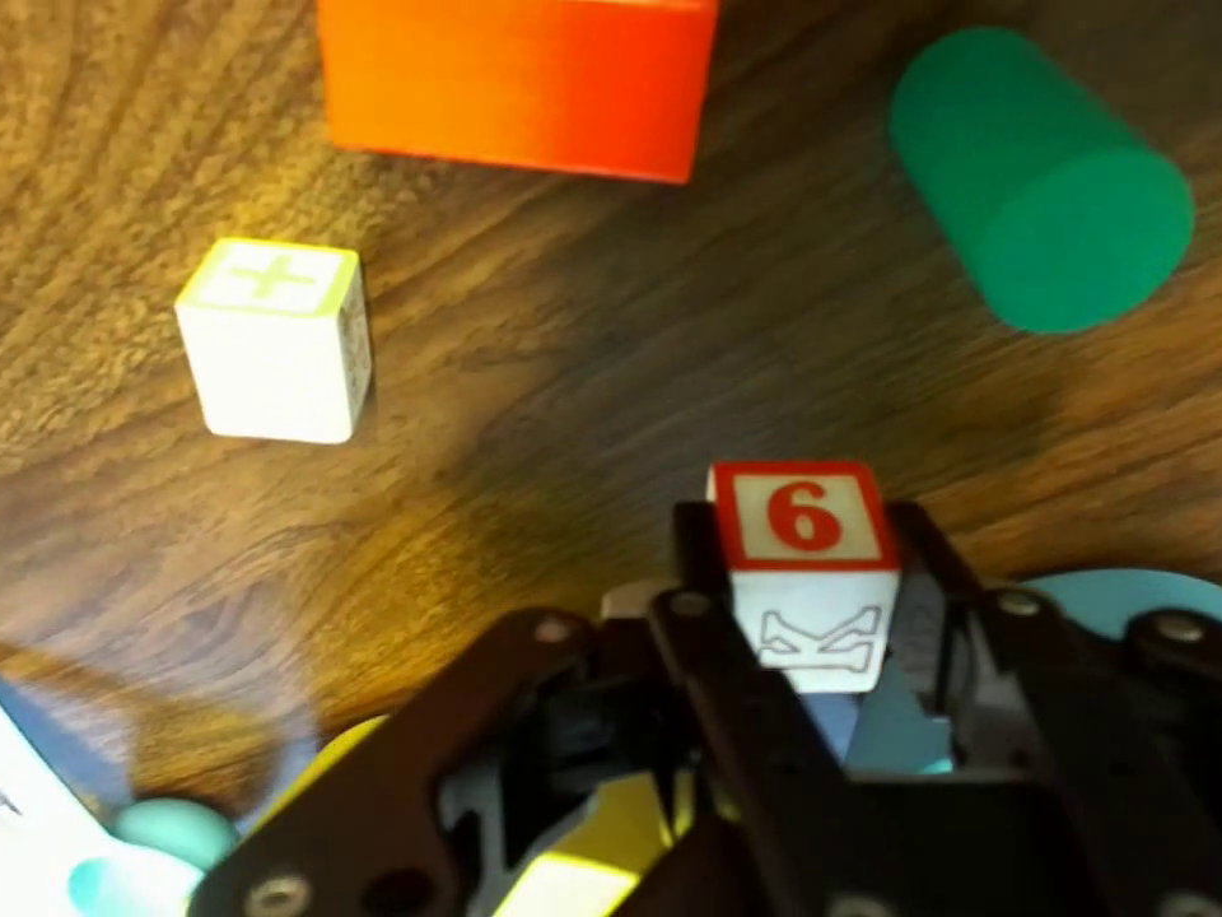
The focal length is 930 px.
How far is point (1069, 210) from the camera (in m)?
0.13
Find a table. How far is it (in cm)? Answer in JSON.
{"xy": [122, 508], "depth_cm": 24.8}
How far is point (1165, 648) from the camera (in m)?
0.12
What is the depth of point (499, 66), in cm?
14.4
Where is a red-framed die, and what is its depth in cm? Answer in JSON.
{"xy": [808, 572], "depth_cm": 15.2}
